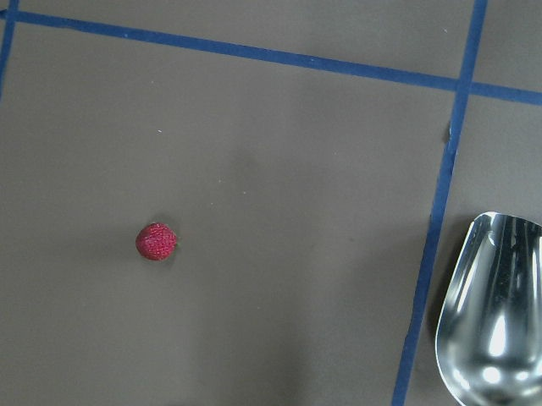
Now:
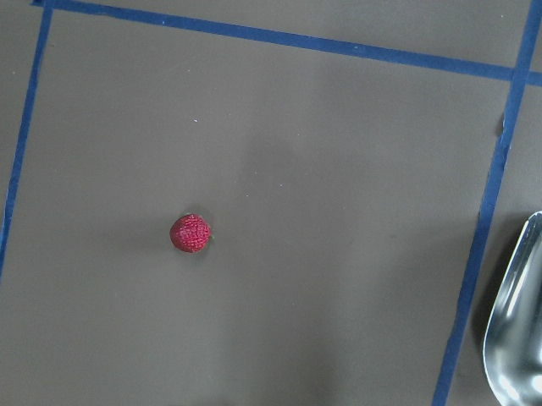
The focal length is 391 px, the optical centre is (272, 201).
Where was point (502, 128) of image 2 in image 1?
[449, 135]
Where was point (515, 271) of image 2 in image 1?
[463, 270]
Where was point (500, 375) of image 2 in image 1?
[454, 369]
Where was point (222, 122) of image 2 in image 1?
[185, 132]
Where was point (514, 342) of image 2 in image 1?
[465, 336]
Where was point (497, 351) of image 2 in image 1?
[450, 345]
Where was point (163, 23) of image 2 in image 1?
[125, 36]
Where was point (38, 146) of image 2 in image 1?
[2, 158]
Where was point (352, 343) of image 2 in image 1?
[316, 344]
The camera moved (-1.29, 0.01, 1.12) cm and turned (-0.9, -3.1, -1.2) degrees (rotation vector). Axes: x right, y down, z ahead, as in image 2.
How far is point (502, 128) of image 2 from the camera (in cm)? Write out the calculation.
Match in image 1: (449, 135)
Lens distortion: small
Without the rotation = (449, 135) rotated by (0.9, 3.1, 1.2) degrees = (477, 131)
Disparity in x = 477 - 502 = -25 px
Pixels from centre = 477 - 272 = 205 px
Depth = (focal length · move right - pixels from centre · move ahead) / disparity = (391 · (-1.29) - 205 · 1.12) / (-25) = (-504.39 - 229.6) / (-25) = -733.99 / (-25) = 29.4 cm
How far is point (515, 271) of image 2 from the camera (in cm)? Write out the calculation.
Match in image 1: (463, 270)
Lens distortion: small
Without the rotation = (463, 270) rotated by (0.9, 3.1, 1.2) degrees = (488, 270)
Disparity in x = 488 - 515 = -27 px
Pixels from centre = 488 - 272 = 216 px
Depth = (focal length · move right - pixels from centre · move ahead) / disparity = (391 · (-1.29) - 216 · 1.12) / (-27) = (-504.39 - 241.92) / (-27) = -746.31 / (-27) = 27.6 cm
